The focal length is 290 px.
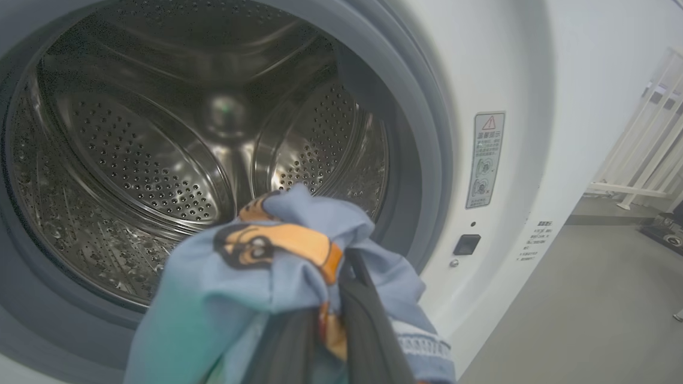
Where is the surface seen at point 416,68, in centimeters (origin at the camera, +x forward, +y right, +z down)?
(17.5, 4.3, -7.1)

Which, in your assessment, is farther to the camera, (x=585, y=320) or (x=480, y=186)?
(x=585, y=320)

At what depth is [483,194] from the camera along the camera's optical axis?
0.25 m

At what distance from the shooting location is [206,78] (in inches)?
17.42

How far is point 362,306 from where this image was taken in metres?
0.07

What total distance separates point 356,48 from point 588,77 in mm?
165

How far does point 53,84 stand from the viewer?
39.0 centimetres

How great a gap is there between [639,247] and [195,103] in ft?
7.17

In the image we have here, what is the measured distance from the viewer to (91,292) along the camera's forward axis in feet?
0.82

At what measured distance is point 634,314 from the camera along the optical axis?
999 mm

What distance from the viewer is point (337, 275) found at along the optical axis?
3.04 inches

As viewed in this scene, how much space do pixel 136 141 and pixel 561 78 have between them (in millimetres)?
537

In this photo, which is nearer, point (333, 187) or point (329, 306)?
point (329, 306)

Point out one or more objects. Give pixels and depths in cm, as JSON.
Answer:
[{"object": "steel drum", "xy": [133, 147], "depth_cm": 46.1}]

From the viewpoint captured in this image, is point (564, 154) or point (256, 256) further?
point (564, 154)

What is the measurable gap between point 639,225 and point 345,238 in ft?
8.44

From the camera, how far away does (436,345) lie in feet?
0.32

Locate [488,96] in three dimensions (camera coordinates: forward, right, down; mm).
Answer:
(204, 99, -64)
